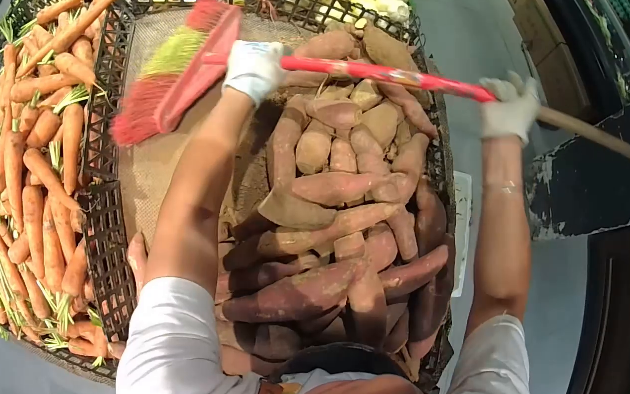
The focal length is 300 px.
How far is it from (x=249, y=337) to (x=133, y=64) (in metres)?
0.553

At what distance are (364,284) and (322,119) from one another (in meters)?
0.276

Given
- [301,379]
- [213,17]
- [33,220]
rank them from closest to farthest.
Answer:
[301,379] → [33,220] → [213,17]

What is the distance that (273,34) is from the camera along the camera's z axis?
58.6cm

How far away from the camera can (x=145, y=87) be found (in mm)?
435

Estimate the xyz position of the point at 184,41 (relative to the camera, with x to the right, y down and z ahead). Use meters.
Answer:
(-0.227, -0.281, 0.457)

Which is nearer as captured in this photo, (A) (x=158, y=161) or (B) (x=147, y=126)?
(B) (x=147, y=126)

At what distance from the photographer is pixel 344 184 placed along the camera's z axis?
17.93 inches

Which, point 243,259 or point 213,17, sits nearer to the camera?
point 243,259

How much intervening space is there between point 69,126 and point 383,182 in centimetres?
51.1

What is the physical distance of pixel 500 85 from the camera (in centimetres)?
33.7

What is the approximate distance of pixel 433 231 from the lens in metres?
0.530

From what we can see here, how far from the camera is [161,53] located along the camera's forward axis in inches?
17.31

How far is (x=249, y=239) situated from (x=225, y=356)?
7.74 inches

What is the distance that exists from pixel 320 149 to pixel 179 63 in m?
0.284

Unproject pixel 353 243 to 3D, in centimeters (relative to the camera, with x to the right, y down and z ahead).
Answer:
(5.7, 6.9, 44.1)

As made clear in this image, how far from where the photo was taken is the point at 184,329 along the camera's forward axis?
8.31 inches

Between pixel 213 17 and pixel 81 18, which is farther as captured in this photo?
pixel 213 17

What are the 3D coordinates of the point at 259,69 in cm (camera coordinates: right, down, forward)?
(-7.6, -18.6, 40.8)

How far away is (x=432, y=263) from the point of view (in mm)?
443

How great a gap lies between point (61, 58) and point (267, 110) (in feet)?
1.340

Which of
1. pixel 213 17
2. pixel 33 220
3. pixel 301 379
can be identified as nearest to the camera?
pixel 301 379

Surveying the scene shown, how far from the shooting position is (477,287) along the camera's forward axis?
0.348 meters
